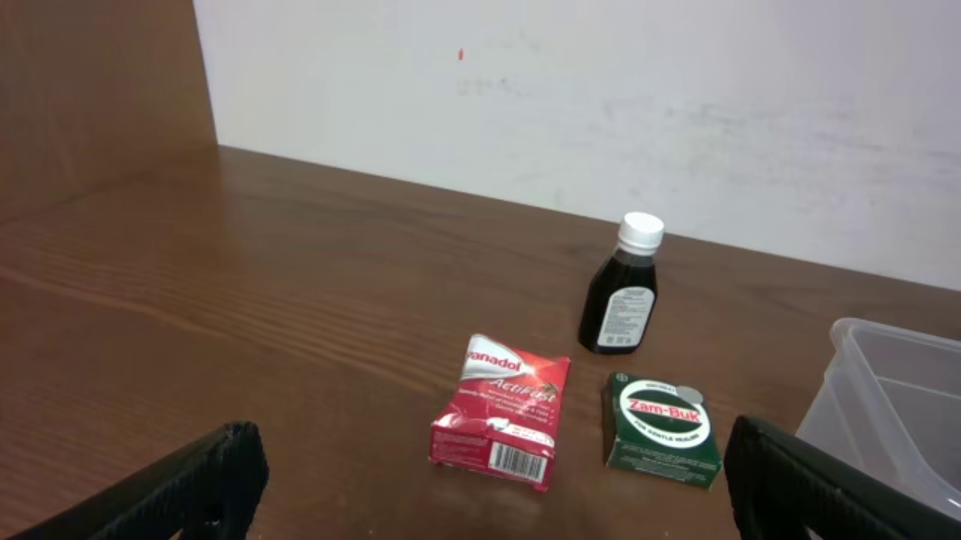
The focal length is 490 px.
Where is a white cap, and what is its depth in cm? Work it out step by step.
Position in the image: (641, 227)
Endpoints: (635, 254), (645, 213)
Apparent size = sqrt((645 - 635)^2 + (254 - 213)^2) = 42 px
True size: about 3.0 cm
Depth = focal length * true size / apparent size = 490 * 3.0 / 42 = 35.0 cm
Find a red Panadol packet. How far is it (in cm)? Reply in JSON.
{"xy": [496, 425], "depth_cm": 26.7}
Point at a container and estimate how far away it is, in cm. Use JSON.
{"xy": [882, 420], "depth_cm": 22.0}
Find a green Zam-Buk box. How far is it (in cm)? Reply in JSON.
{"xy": [658, 435], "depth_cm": 28.6}
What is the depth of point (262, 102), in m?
0.65
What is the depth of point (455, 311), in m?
0.42
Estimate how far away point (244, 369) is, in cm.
33.4
